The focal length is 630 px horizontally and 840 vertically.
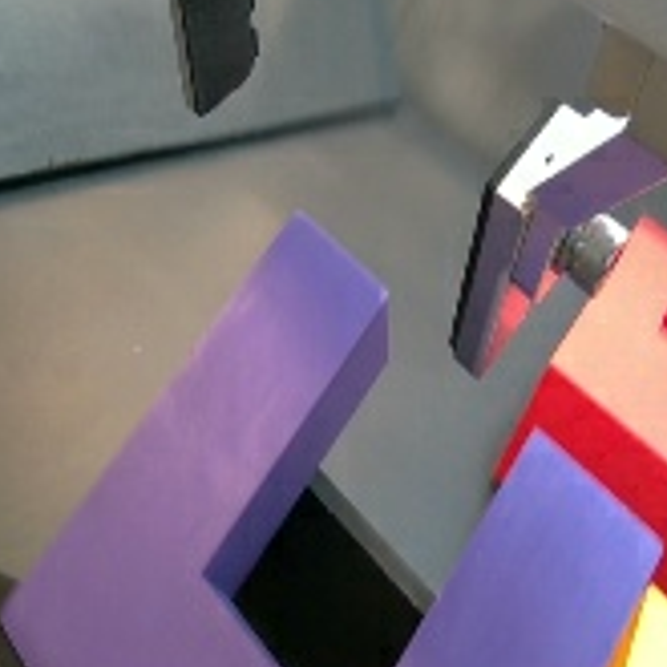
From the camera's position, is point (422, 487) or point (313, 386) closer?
point (313, 386)

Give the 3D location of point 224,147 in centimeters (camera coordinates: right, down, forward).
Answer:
(-7.1, -9.0, 40.2)

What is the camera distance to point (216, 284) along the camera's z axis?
301mm

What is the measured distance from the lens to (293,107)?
1.496 feet

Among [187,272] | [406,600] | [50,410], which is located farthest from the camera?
[187,272]

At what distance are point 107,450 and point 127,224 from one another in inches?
4.62

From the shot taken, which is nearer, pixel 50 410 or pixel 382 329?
pixel 382 329

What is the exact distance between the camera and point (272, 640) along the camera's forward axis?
0.189 metres

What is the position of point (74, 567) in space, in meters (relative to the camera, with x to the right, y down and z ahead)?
(-0.057, 0.039, 0.136)

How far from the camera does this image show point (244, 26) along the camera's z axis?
160 mm

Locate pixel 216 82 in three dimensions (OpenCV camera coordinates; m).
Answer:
(-0.031, -0.049, 0.163)

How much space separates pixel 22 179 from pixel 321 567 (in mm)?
218

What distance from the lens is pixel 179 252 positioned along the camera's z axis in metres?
0.307

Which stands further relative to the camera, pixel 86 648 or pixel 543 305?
pixel 543 305

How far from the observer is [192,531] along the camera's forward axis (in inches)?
5.37

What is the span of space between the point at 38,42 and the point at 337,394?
23.8cm

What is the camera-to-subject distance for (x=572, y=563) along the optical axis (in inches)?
5.04

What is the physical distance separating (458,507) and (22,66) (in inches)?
9.92

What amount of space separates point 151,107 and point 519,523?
290mm

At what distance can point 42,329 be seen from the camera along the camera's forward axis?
239 millimetres

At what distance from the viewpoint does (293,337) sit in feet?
0.490

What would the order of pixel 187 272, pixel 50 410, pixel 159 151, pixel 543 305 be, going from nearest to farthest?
pixel 50 410 → pixel 187 272 → pixel 159 151 → pixel 543 305
